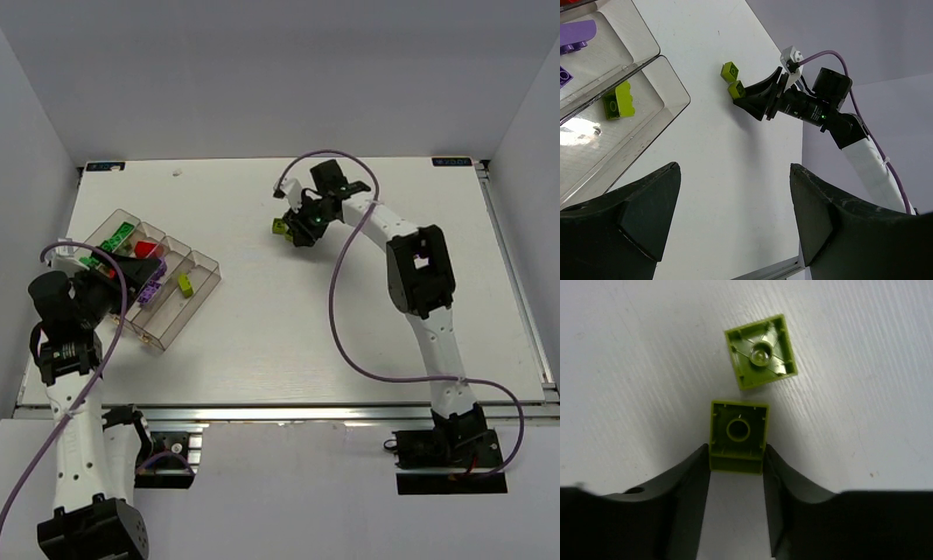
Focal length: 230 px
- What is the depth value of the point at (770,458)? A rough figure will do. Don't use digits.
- twelve centimetres
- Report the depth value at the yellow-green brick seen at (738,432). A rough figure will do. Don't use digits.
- fourteen centimetres
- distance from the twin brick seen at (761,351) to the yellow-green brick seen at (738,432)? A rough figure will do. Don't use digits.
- five centimetres
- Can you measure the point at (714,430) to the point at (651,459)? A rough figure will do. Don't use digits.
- five centimetres
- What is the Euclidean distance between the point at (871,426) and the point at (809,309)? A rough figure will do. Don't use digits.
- eight centimetres
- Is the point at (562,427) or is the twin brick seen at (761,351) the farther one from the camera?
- the point at (562,427)
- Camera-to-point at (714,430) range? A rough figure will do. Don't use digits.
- fourteen centimetres
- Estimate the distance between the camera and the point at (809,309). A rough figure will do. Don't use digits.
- thirteen centimetres
